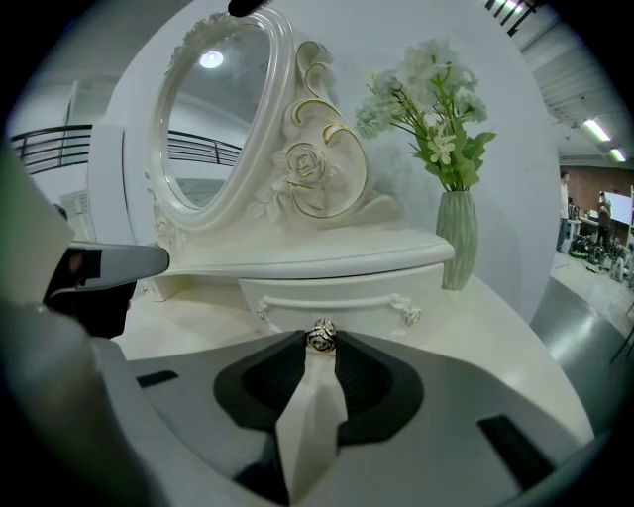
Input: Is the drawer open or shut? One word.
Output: Shut
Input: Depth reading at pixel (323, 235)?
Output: ~7.6 in
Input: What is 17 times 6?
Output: 17 times 6 is 102.
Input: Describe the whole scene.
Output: A white vanity with an oval mirror and carved floral decoration stands in front of the gripper, with a vase of pale flowers beside it. A large indoor space with ceiling lights and people is visible in the background on the right.
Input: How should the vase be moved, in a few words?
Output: Grip it gently and keep it upright.
